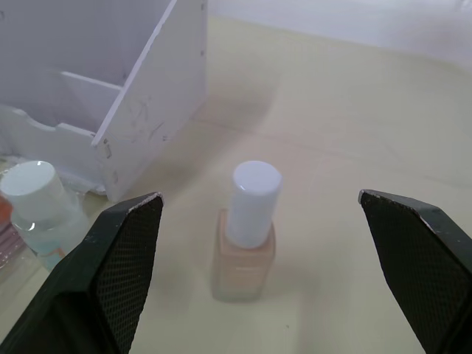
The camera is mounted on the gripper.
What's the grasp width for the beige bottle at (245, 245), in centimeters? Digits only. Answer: 3.3
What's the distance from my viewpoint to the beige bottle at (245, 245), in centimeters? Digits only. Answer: 15.7
